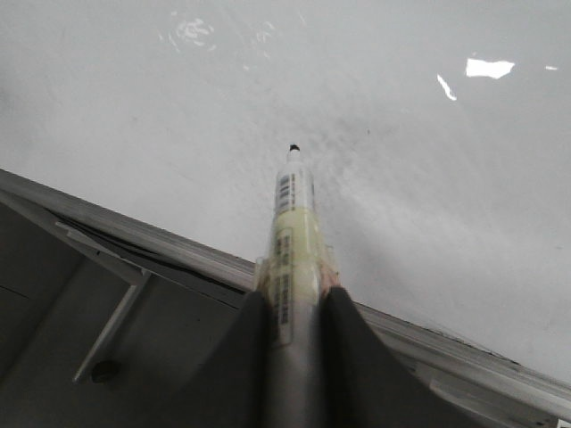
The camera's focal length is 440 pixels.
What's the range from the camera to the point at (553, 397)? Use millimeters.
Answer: The camera is 218 mm from the point at (553, 397).
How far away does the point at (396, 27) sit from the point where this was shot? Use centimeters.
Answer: The camera is 19.4 cm from the point at (396, 27).
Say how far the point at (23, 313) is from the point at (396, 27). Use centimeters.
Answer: roughly 135.0 cm
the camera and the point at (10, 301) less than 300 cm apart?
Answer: yes
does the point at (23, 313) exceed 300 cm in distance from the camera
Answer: no
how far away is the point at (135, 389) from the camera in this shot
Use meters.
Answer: It's 1.134 m away.
